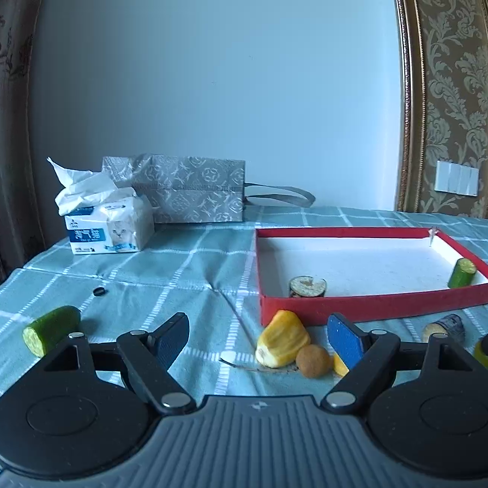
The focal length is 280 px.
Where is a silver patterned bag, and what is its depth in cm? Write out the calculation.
Position in the image: (183, 189)
Opposite edges: (180, 222), (185, 156)
Apparent span = √((185 − 180)² + (222 − 156)²) = 66 px
Real span ≈ 12.2 cm
Depth = focal length × real span / apparent span = 280 × 12.2 / 66 = 51.8 cm
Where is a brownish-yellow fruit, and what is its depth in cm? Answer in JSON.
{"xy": [313, 361], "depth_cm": 19.3}
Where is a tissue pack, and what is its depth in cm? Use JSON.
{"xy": [121, 226], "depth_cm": 38.4}
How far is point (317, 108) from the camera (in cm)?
70.4
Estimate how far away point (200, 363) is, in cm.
21.3
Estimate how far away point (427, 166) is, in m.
0.665
